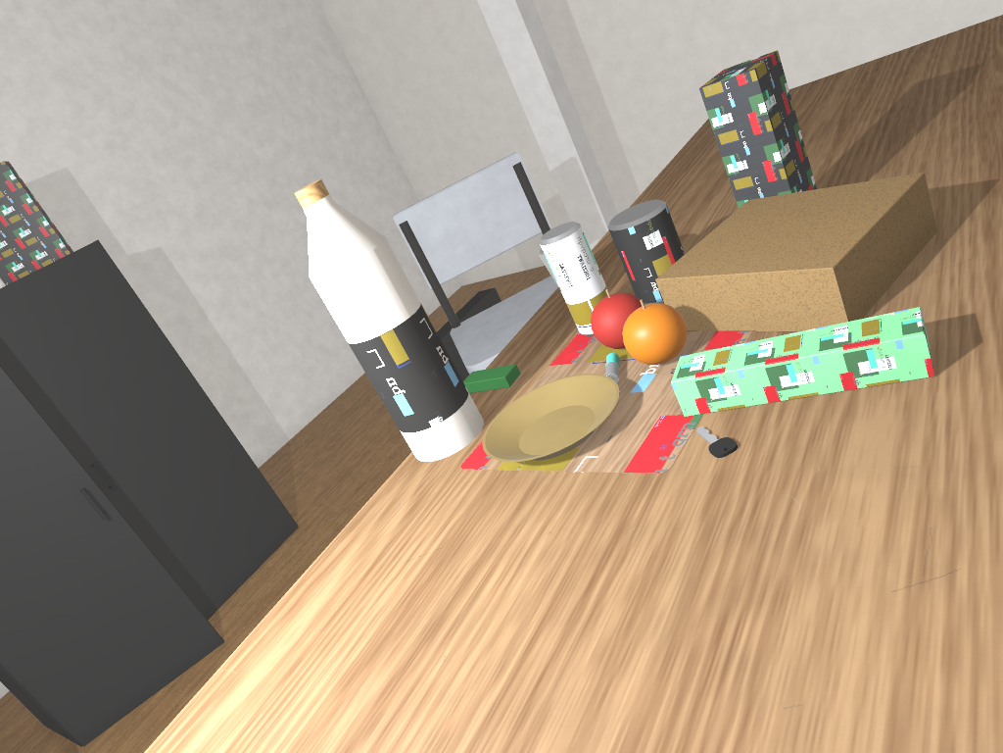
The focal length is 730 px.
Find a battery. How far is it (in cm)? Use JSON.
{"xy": [612, 367], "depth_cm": 77.4}
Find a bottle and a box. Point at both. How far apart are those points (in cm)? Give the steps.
Bottle: pixel (387, 328), depth ≈ 73.7 cm
Box: pixel (806, 364), depth ≈ 58.5 cm
Gap in the image plane ≈ 36.1 cm
Depth gap = 73.7 - 58.5 = 15.2 cm
Total distance = √(gap in the image plane² + depth gap²) = √(36.1² + 15.2²) = 39.2 cm
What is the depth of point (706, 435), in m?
0.613
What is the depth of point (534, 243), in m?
4.080
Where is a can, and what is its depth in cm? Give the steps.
Location: (645, 246)
Edges: (623, 264), (680, 241)
Size in the image = √((680 - 623)² + (264 - 241)²) = 61 px
True size ≈ 7.1 cm
Depth = focal length · true size / size in the image = 730 · 7.1 / 61 = 85.0 cm
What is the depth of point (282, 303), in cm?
353.5
